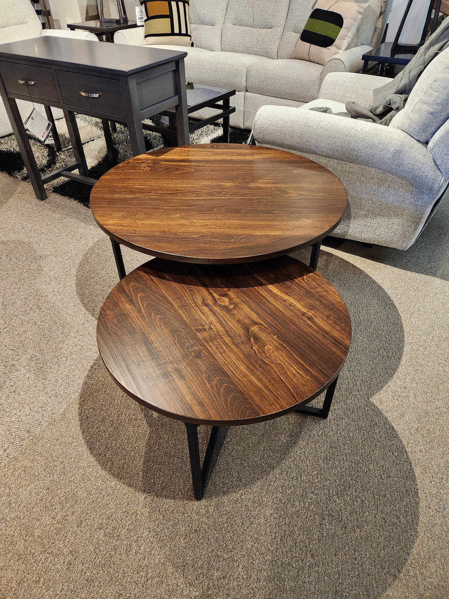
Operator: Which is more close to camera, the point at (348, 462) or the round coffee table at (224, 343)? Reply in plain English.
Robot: Comparing the point at (348, 462) with the round coffee table at (224, 343), the nearer to the camera is the round coffee table at (224, 343).
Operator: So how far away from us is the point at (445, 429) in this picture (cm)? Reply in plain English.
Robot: The estimated depth of the point at (445, 429) from the camera is 169.0 cm.
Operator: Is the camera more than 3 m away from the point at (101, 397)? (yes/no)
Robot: No
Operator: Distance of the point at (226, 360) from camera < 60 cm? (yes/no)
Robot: No
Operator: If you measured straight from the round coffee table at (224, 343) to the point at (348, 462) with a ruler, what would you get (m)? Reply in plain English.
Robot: In the real scene, the round coffee table at (224, 343) and the point at (348, 462) are separated by 0.637 m, point to point.
